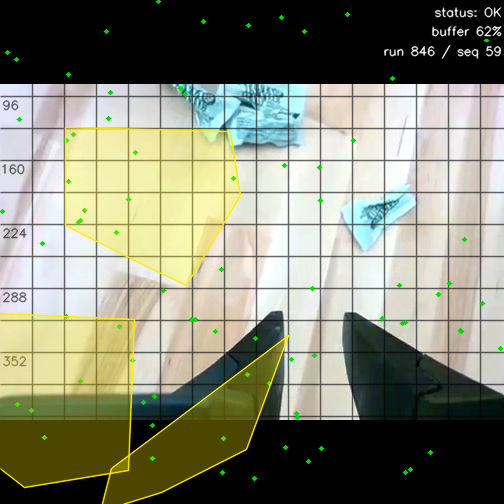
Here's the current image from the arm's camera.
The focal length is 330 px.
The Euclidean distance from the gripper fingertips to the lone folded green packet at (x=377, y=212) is 0.150 metres.
